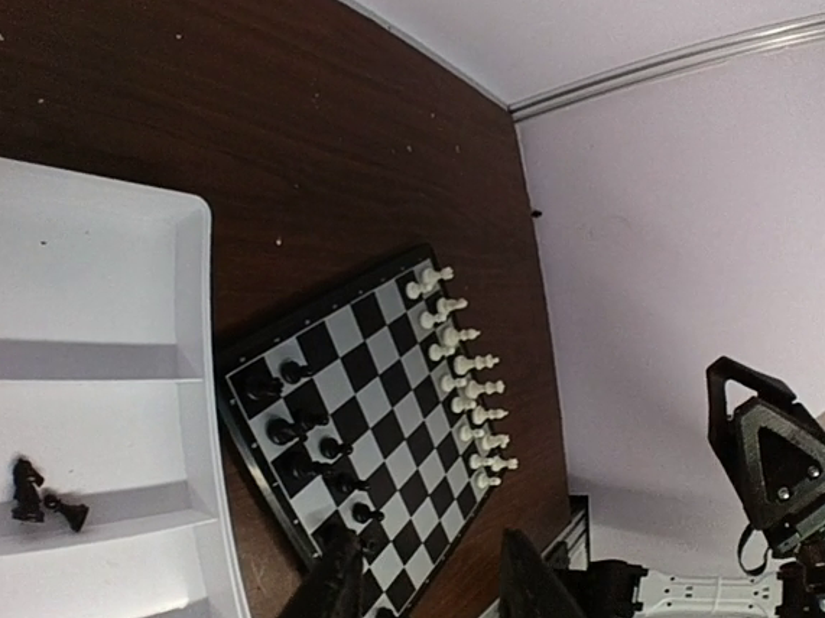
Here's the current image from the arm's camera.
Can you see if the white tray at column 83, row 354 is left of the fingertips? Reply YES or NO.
YES
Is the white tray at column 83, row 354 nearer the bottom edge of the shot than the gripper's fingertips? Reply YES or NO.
NO
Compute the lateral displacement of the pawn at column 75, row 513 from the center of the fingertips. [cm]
left 18.3 centimeters
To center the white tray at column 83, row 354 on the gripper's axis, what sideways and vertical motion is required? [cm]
left 19.1 centimeters, down 3.1 centimeters
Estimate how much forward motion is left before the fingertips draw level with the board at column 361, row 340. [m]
0.276 meters
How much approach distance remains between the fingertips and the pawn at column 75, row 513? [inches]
2.4 inches
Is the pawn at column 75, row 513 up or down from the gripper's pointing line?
down
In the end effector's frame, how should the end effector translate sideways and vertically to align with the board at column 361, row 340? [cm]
left 5.7 centimeters, down 10.2 centimeters
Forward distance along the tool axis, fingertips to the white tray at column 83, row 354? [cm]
12.3 centimeters
